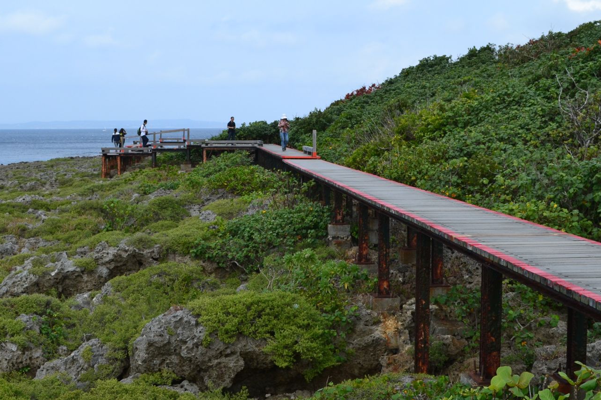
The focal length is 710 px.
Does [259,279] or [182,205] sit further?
[182,205]

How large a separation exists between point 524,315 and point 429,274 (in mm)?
1610

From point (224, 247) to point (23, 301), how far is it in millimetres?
4067

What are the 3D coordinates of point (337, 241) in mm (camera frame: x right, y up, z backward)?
(729, -815, -14107)

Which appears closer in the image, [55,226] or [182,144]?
[55,226]

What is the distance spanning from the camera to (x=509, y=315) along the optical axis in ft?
30.2

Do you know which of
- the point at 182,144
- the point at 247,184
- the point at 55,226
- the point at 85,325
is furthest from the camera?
the point at 182,144

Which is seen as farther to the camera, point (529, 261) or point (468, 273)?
point (468, 273)

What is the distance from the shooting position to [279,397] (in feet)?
32.6

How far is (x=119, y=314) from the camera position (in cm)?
1179

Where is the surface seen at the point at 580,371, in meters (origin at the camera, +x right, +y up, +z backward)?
(1.40, -0.86, -3.55)

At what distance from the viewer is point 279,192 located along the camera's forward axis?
1847 centimetres

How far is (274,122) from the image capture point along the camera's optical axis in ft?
120

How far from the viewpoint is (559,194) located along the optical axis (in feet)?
37.2

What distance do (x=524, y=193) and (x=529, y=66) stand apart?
528 inches

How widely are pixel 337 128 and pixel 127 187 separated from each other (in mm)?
10391

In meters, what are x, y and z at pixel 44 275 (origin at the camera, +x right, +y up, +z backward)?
(-4.88, -1.44, -13.61)

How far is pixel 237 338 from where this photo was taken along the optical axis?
1014 cm

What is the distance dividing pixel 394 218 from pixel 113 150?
2567 centimetres

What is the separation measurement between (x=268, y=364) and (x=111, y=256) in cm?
555

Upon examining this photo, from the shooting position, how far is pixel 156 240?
14988 millimetres

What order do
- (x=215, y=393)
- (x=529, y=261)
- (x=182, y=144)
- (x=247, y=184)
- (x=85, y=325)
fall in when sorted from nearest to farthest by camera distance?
(x=529, y=261) < (x=215, y=393) < (x=85, y=325) < (x=247, y=184) < (x=182, y=144)

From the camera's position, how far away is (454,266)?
11909 mm
